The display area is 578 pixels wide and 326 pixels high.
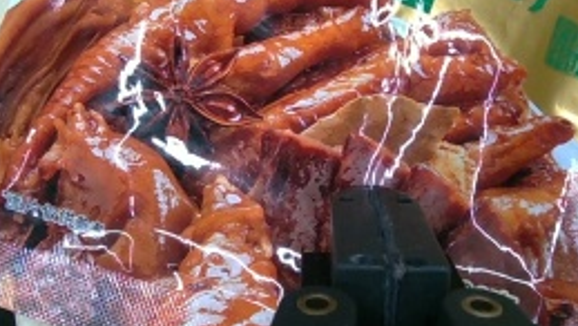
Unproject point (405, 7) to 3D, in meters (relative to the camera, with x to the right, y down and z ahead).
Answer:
(0.027, -0.036, 0.114)

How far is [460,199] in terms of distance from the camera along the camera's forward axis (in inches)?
4.12

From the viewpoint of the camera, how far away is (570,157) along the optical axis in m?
0.108

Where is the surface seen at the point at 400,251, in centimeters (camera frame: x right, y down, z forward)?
(1.7, 1.3, 7.2)

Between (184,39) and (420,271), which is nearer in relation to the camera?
(420,271)

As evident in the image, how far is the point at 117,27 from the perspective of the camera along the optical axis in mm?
121

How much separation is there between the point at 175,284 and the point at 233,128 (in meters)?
0.037

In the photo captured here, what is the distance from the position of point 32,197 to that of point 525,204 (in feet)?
0.374

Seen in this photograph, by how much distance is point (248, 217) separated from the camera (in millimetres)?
108

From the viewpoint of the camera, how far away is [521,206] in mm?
104

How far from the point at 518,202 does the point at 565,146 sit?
0.018 m

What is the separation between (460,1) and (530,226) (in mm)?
55

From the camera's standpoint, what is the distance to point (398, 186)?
0.349 feet

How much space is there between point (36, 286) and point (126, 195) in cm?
3.1

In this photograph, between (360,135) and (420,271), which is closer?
(420,271)

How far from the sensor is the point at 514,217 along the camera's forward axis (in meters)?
0.104

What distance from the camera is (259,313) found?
0.105 meters

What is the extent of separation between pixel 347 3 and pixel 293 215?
5.1 centimetres

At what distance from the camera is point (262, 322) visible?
10.5 cm

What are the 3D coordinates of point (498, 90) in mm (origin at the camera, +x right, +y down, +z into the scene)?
(48, -17, 109)
